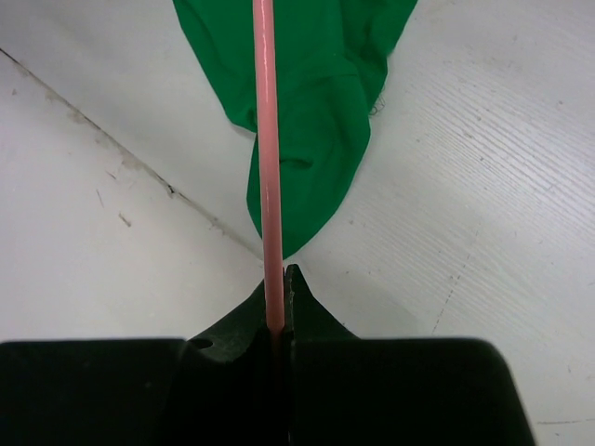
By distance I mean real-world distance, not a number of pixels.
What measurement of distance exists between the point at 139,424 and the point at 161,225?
33.7 centimetres

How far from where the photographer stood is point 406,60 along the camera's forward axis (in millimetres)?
283

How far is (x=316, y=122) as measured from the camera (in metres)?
0.26

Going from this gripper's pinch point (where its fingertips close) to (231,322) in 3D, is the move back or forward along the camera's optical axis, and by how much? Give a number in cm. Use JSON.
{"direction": "back", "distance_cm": 6.1}

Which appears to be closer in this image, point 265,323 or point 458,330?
point 265,323

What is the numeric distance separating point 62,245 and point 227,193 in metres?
0.19

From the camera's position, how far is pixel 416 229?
0.947 feet

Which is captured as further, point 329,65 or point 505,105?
point 505,105

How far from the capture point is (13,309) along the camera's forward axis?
0.40 metres

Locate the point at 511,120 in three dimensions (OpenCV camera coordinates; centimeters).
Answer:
(15.5, -7.7, 26.6)

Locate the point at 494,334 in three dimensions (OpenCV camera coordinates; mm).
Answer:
(149, 83, 278)

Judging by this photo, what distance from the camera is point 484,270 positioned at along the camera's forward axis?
277 mm

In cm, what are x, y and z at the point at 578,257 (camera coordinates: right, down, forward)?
(20.1, 2.3, 26.1)

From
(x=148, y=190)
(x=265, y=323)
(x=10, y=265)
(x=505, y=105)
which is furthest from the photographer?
(x=10, y=265)

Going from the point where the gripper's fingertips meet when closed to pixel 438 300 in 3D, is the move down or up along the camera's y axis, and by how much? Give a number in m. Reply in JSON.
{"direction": "down", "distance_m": 0.040}

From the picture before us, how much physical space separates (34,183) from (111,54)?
158 mm

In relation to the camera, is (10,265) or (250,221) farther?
(10,265)

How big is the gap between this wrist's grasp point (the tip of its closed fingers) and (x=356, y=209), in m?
0.16

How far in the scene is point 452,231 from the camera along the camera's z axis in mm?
282

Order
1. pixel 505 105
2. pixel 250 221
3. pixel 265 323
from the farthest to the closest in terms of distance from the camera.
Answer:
pixel 250 221
pixel 505 105
pixel 265 323

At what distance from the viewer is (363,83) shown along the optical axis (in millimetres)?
265

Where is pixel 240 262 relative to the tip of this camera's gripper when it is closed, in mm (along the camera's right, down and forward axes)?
(-47, 14, 179)

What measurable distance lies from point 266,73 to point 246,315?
5.8cm

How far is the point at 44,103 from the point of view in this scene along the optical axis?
14.73 inches

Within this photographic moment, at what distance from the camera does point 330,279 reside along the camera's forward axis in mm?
309

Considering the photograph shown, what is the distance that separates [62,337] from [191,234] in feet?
0.64

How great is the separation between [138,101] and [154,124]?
2.9cm
